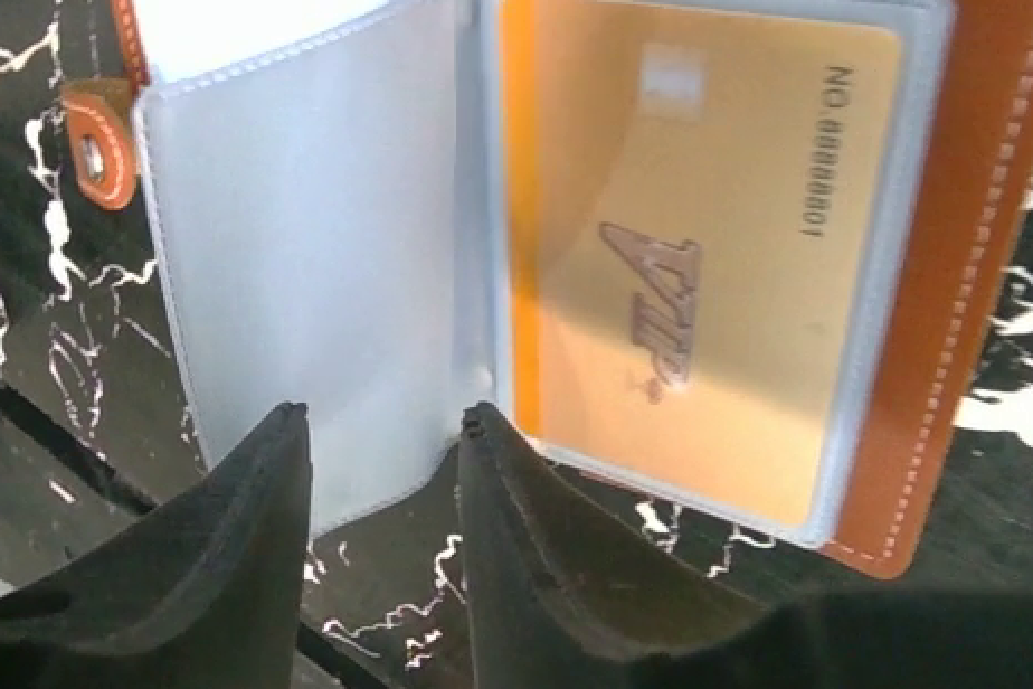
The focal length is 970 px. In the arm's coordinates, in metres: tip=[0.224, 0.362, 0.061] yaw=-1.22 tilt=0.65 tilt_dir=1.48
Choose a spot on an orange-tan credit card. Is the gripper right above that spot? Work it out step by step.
Orange-tan credit card: pixel (696, 265)
Spot straight below the gripper: (491, 308)
Offset right in the image ~ 0.034 m
Offset up in the image ~ 0.022 m
Image right, in the arm's axes = (cos(yaw), sin(yaw)) = (cos(-1.22), sin(-1.22)) = (0.344, -0.939)
Image up, in the arm's axes = (-sin(yaw), cos(yaw)) = (0.939, 0.344)
Move = offset right * image right + offset up * image up = 0.034 * (0.344, -0.939) + 0.022 * (0.939, 0.344) = (0.032, -0.024) m
New position = tip + move = (0.224, 0.362) + (0.032, -0.024) = (0.256, 0.338) m
Length of the move = sqrt(0.032**2 + (-0.024)**2) = 0.040 m
Lined up (within 0.02 m)? 0.040 >= 0.02, so no
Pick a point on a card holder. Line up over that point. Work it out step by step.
Card holder: pixel (1009, 197)
Spot straight below the gripper: (491, 308)
Offset right in the image ~ 0.069 m
Offset up in the image ~ 0.043 m
Image right, in the arm's axes = (cos(yaw), sin(yaw)) = (cos(-1.22), sin(-1.22)) = (0.344, -0.939)
Image up, in the arm's axes = (-sin(yaw), cos(yaw)) = (0.939, 0.344)
Move = offset right * image right + offset up * image up = 0.069 * (0.344, -0.939) + 0.043 * (0.939, 0.344) = (0.064, -0.050) m
New position = tip + move = (0.224, 0.362) + (0.064, -0.050) = (0.288, 0.312) m
Length of the move = sqrt(0.064**2 + (-0.050)**2) = 0.081 m
Already lined up (within 0.02 m)? 0.081 >= 0.02, so no
